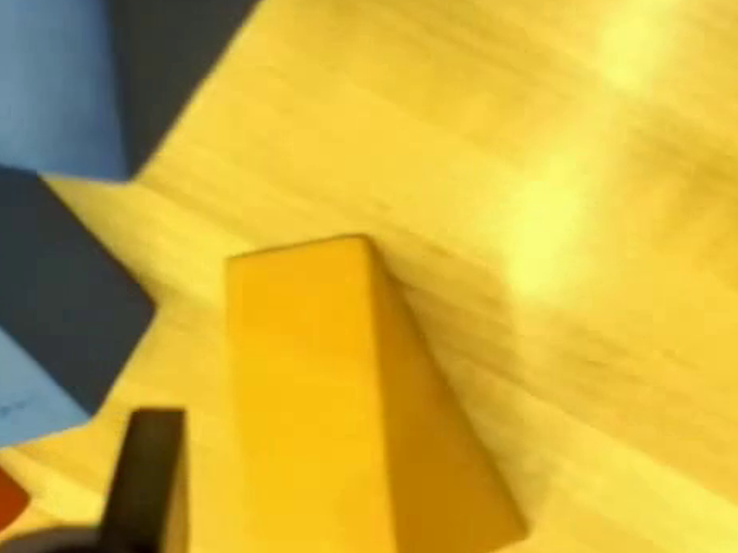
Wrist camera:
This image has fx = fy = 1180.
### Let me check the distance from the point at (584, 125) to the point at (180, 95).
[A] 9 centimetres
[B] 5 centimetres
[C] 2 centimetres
[A] 9 centimetres

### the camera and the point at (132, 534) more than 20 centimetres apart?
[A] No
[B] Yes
[A] No

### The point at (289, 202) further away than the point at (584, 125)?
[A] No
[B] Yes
[B] Yes

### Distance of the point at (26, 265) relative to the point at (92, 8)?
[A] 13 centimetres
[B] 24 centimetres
[A] 13 centimetres

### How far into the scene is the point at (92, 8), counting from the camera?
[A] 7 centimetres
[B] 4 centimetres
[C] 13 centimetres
[C] 13 centimetres

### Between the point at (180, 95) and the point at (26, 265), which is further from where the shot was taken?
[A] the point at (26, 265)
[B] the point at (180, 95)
[A] the point at (26, 265)

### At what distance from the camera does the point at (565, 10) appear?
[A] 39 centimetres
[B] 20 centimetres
[B] 20 centimetres

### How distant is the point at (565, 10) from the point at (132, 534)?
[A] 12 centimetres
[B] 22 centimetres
[A] 12 centimetres

